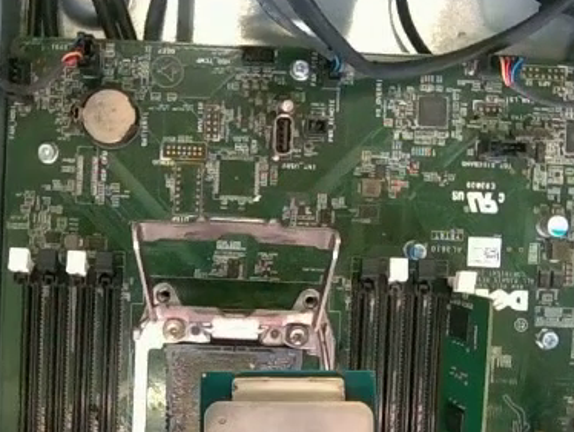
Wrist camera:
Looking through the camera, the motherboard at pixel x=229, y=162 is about 23.2 cm away.
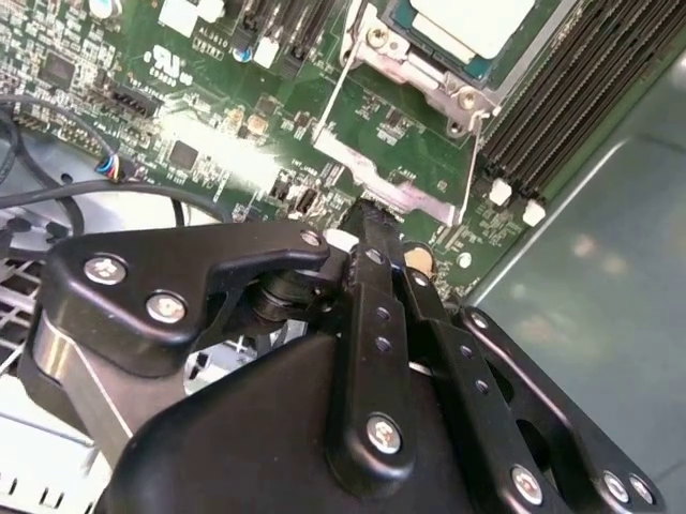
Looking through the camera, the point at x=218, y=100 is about 18.3 cm away.
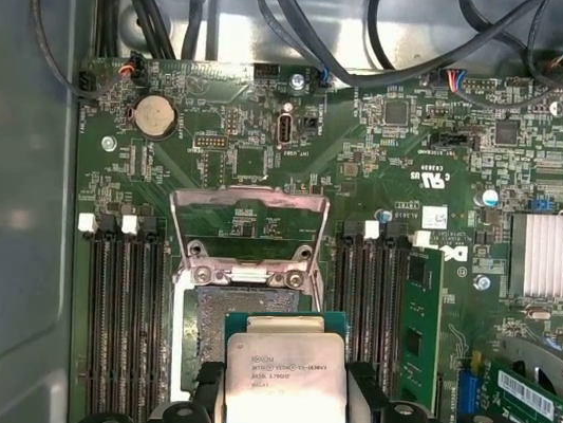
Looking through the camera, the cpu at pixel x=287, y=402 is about 14.7 cm away.
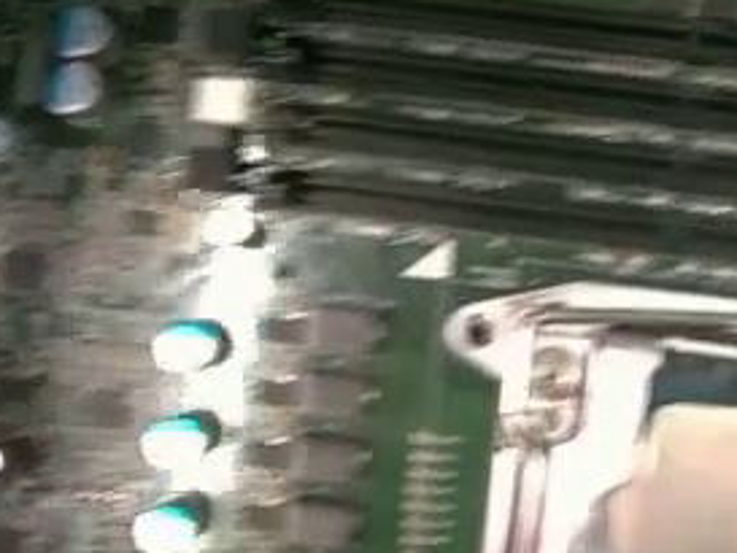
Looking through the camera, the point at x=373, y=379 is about 17.2 cm away.
